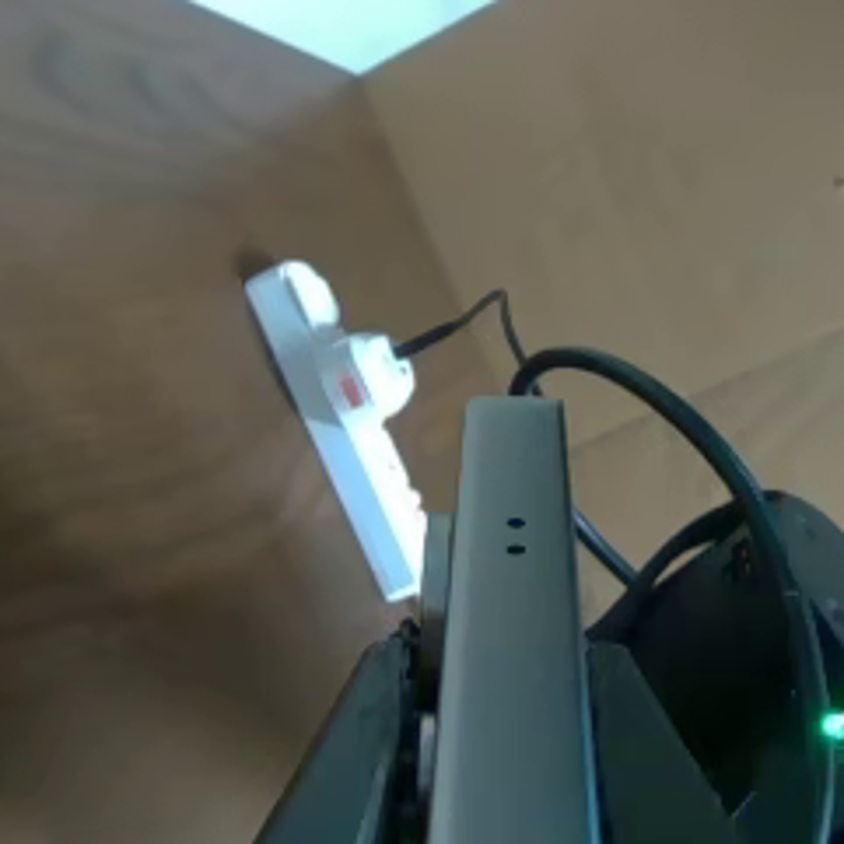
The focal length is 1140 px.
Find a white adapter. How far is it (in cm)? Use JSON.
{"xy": [351, 383], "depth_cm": 64.2}
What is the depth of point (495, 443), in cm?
10.8
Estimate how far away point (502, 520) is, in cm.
9.7
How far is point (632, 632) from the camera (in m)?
0.263
